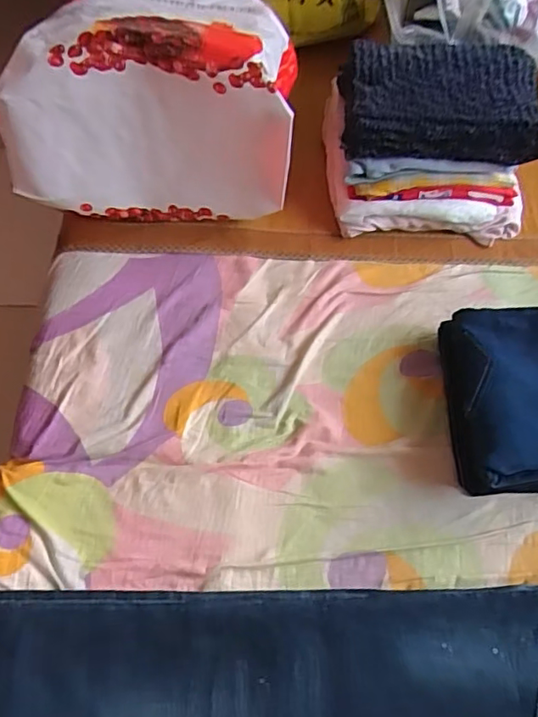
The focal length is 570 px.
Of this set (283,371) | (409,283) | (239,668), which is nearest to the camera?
(239,668)

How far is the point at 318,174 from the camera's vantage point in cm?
105.1

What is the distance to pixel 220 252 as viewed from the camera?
2.882 feet

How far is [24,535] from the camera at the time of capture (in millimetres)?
651

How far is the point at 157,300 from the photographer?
84.0cm

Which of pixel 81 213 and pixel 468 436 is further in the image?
pixel 81 213

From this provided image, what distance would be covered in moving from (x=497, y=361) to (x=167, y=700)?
54.5cm

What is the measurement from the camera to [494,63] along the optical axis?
847 mm

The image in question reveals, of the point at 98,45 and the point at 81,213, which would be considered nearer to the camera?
the point at 98,45

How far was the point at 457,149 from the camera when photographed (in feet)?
2.722

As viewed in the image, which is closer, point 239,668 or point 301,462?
point 239,668

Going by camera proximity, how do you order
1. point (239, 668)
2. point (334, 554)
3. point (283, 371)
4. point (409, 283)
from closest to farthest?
1. point (239, 668)
2. point (334, 554)
3. point (283, 371)
4. point (409, 283)

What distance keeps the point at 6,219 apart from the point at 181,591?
1341mm

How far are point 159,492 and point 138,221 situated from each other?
1.397 feet

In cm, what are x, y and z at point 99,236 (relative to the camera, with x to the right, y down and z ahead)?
(-26.1, -18.9, 88.3)

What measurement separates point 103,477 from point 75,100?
47.7cm

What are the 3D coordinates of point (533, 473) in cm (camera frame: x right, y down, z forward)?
(30.5, 13.3, 66.8)

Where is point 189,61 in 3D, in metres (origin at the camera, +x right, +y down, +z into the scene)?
(-0.097, -0.362, 0.703)

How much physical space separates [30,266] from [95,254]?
79.2 centimetres

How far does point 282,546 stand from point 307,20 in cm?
89.6

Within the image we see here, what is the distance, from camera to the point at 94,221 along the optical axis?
88.2cm

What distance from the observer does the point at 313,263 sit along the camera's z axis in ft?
2.914

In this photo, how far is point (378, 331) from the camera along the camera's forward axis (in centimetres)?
83.1
